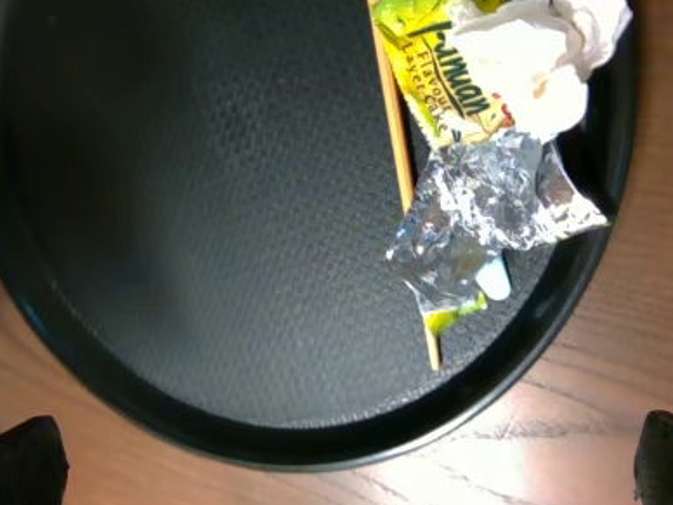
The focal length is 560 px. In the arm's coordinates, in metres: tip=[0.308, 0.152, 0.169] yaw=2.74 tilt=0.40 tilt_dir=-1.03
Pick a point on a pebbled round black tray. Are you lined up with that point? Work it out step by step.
Pebbled round black tray: pixel (172, 144)
Spot straight below the gripper: (469, 274)
Gap right in the picture ~ -0.162 m
Gap up in the picture ~ 0.052 m
Picture right, in the arm's axes = (cos(yaw), sin(yaw)) = (cos(2.74), sin(2.74)) = (-0.920, 0.391)
Picture up, in the arm's axes = (-sin(yaw), cos(yaw)) = (-0.391, -0.920)
Move = gap right * picture right + gap up * picture up = -0.162 * (-0.920, 0.391) + 0.052 * (-0.391, -0.920) = (0.129, -0.111) m
Goal = tip + move = (0.308, 0.152) + (0.129, -0.111) = (0.437, 0.041) m
Distance to move = sqrt(0.129**2 + (-0.111)**2) = 0.170 m
Lined up (within 0.02 m)? 0.170 >= 0.02, so no
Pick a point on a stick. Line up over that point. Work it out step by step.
Stick: pixel (387, 77)
Spot straight below the gripper: (469, 274)
Gap right in the picture ~ -0.042 m
Gap up in the picture ~ 0.082 m
Picture right, in the arm's axes = (cos(yaw), sin(yaw)) = (cos(2.74), sin(2.74)) = (-0.920, 0.391)
Picture up, in the arm's axes = (-sin(yaw), cos(yaw)) = (-0.391, -0.920)
Move = gap right * picture right + gap up * picture up = -0.042 * (-0.920, 0.391) + 0.082 * (-0.391, -0.920) = (0.007, -0.092) m
Goal = tip + move = (0.308, 0.152) + (0.007, -0.092) = (0.315, 0.060) m
Distance to move = sqrt(0.007**2 + (-0.092)**2) = 0.092 m
Lined up already (within 0.02 m)? 0.092 >= 0.02, so no
